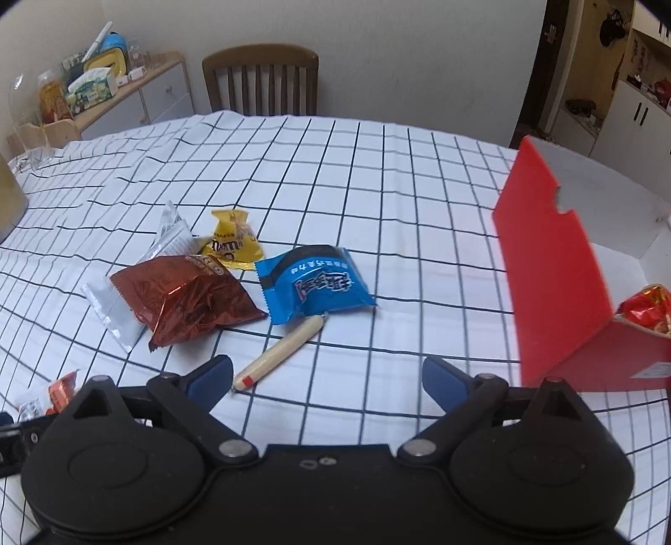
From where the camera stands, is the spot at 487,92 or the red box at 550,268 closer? I'd say the red box at 550,268.
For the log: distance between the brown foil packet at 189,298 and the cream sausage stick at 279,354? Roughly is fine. Somewhere around 7 centimeters.
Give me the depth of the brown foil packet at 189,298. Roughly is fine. Roughly 19 centimeters from the viewpoint.
